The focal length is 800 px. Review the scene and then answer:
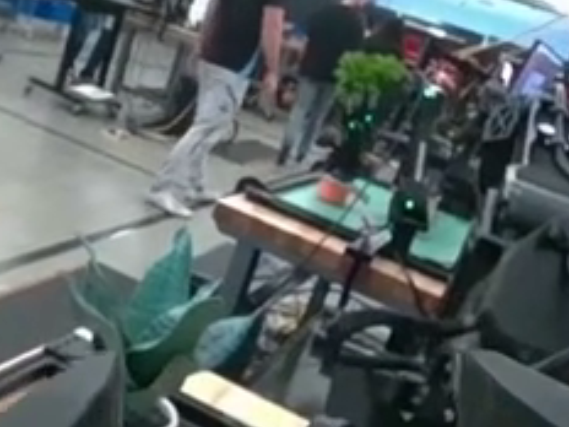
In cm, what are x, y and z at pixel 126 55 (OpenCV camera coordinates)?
(-111.2, -110.0, 554.2)

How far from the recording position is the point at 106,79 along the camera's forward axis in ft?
18.539

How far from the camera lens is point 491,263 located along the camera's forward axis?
1.589ft

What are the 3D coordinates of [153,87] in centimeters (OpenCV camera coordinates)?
(-94.3, -89.5, 566.4)

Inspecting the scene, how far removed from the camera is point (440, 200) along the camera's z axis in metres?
2.114

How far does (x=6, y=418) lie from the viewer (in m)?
0.079

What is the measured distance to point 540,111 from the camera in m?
0.673

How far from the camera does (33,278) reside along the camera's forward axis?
3.120 m

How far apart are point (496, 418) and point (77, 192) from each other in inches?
171.25

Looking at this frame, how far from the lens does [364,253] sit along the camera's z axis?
1860mm

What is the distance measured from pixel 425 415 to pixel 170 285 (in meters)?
0.335

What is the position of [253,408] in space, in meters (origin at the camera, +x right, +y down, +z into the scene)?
(-0.037, 0.226, 0.913)

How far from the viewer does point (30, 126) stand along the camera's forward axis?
5.149 meters

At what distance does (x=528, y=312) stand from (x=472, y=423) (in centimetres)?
32.2

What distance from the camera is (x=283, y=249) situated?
1.880m
